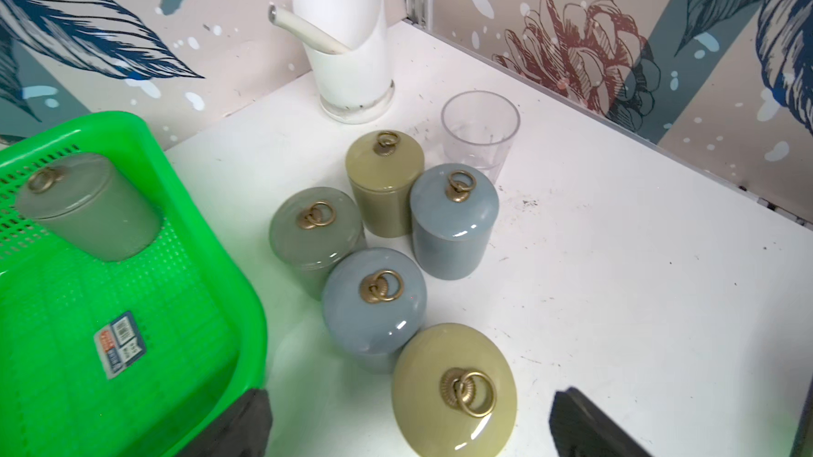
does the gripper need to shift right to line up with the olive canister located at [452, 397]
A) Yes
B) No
A
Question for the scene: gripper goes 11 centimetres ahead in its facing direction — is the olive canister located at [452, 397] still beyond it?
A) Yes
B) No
B
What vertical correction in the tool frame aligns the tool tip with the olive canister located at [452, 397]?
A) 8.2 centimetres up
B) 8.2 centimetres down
B
